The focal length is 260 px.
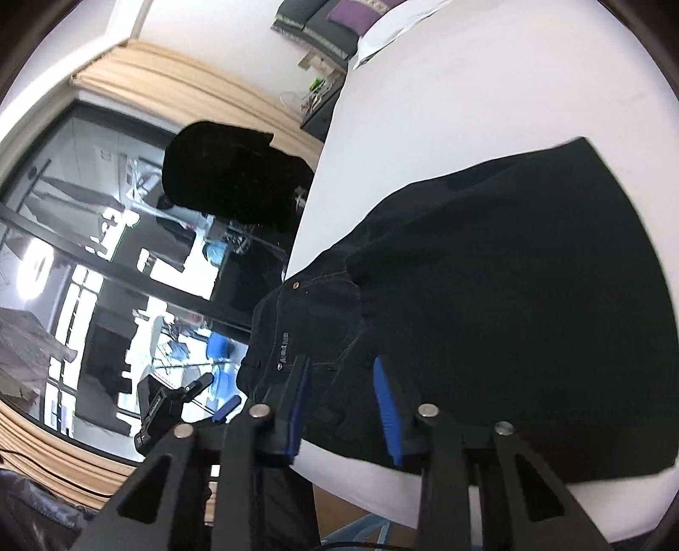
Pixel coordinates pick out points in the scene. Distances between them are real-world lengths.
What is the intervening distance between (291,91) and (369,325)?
2055 mm

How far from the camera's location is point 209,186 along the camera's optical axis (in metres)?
1.085

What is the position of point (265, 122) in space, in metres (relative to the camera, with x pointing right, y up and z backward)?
(-0.479, 1.142, -1.395)

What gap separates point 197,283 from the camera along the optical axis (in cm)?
219.0

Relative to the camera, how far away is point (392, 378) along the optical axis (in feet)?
0.330

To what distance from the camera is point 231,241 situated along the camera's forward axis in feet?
4.510

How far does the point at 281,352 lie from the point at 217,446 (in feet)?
0.816

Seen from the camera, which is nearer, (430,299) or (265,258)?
(430,299)

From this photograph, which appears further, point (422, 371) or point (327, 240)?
point (327, 240)

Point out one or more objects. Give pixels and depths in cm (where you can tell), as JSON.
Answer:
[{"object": "pants", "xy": [509, 271], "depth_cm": 13.3}, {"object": "large window", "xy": [85, 254]}, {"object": "bed", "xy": [467, 85]}]

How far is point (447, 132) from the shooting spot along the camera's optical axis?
23.6cm

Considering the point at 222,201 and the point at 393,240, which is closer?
the point at 393,240

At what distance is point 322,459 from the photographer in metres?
0.211

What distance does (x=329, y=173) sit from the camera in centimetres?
49.1

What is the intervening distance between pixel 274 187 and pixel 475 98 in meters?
1.148

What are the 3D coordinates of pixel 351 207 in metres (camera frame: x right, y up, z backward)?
(0.017, 0.123, -0.348)

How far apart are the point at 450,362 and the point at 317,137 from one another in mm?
1812

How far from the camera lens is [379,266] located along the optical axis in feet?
0.704
